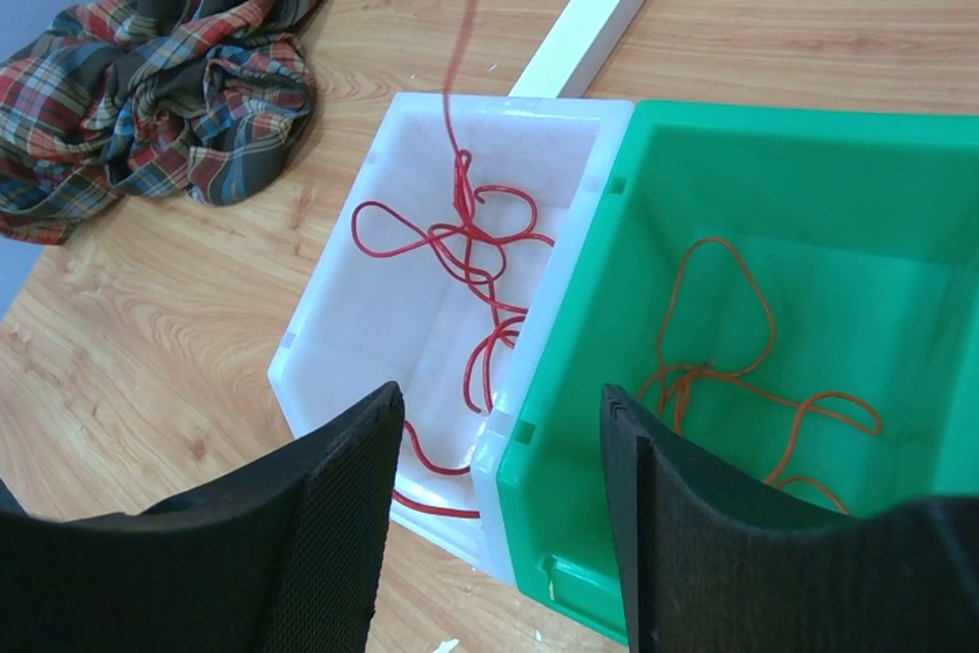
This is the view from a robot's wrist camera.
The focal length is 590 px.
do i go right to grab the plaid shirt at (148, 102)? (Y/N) N
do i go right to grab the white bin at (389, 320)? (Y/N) N
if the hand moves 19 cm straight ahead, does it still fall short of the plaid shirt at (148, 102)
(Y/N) Y
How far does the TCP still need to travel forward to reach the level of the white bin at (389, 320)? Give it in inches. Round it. About 4 in
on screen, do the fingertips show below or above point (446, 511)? Above
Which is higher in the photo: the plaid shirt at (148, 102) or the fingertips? The plaid shirt at (148, 102)
